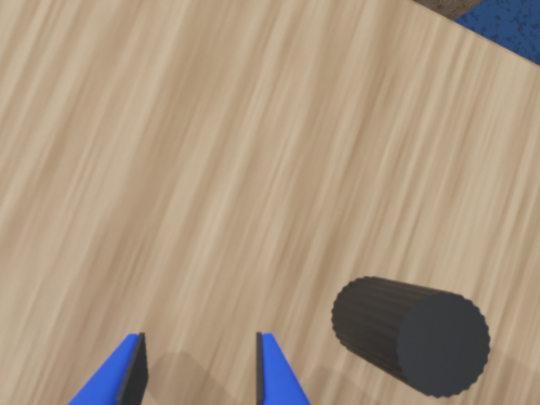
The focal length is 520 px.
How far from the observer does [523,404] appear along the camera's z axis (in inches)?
4.89

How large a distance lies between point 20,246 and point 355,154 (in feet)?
0.237

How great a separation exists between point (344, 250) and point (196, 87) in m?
0.048

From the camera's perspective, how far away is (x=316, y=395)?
0.367 feet

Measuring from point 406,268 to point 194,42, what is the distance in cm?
6.8

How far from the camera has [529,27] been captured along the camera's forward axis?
3.075ft

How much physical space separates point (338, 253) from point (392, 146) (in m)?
0.028

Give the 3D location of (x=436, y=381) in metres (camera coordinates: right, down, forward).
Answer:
(0.028, 0.030, 0.086)

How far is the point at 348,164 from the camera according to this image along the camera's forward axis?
0.382ft

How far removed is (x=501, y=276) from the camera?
0.408 ft

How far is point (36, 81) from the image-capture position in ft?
0.333

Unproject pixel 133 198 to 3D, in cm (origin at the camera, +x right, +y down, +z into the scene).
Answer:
(-2.8, -0.1, 10.5)

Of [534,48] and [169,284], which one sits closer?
[169,284]

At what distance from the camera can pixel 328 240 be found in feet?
0.375

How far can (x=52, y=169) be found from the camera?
10.1 centimetres

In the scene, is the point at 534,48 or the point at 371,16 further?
the point at 534,48
